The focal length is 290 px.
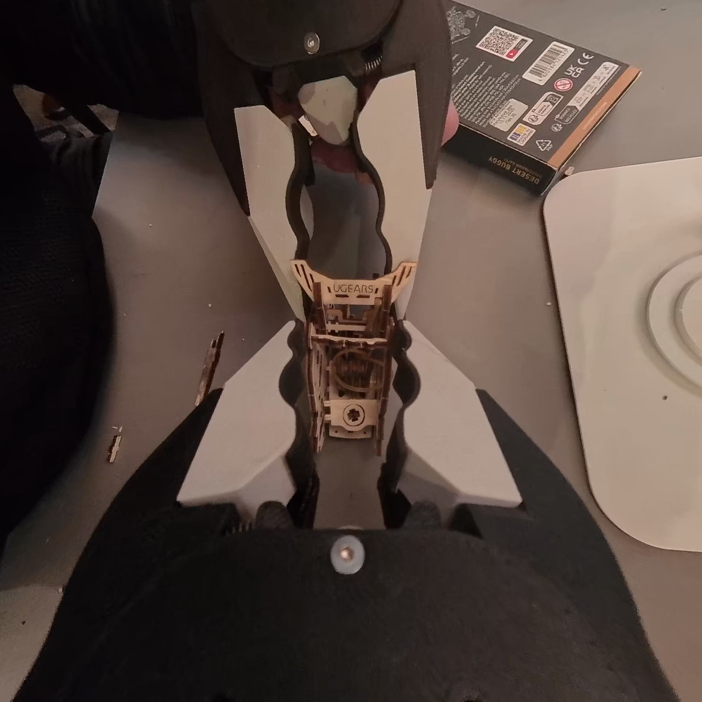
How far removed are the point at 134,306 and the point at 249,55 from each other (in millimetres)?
213

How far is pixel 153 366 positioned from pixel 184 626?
0.762 ft

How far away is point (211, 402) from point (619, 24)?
15.45 inches

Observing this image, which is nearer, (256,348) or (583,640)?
(583,640)

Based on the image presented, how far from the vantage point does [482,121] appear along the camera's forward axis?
0.200 meters

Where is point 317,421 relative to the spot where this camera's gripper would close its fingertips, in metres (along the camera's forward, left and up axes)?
(0.014, 0.020, -0.054)

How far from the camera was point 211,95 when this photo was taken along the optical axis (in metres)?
0.121

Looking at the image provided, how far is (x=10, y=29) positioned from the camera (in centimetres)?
23.1

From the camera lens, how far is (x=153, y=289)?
0.821 feet

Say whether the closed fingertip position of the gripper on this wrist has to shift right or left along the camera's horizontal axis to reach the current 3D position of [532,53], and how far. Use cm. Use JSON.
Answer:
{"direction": "right", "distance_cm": 12.6}

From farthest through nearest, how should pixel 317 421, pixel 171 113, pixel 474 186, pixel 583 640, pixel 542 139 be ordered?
pixel 171 113
pixel 474 186
pixel 542 139
pixel 317 421
pixel 583 640

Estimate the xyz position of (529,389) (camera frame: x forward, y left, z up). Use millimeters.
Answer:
(178, -108, -23)

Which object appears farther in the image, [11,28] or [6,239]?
[11,28]

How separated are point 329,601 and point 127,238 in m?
0.333

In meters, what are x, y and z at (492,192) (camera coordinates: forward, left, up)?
(0.214, -0.103, 0.116)

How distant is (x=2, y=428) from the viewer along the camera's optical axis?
0.523 feet

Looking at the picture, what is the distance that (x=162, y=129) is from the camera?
298 millimetres

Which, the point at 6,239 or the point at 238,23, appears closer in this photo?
the point at 238,23

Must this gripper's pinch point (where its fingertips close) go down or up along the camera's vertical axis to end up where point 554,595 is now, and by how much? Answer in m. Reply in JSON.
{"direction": "down", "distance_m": 0.052}

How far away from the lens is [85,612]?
0.046 m

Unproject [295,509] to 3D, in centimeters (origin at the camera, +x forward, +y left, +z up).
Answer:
(18.4, 3.5, -9.9)

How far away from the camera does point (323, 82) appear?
12.7cm

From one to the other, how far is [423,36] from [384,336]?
0.113 metres

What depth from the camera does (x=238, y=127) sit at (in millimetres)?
124

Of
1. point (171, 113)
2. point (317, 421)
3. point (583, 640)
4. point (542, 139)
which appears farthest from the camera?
point (171, 113)

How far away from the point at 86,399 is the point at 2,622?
15.7cm

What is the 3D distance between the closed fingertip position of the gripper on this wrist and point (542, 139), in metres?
0.177
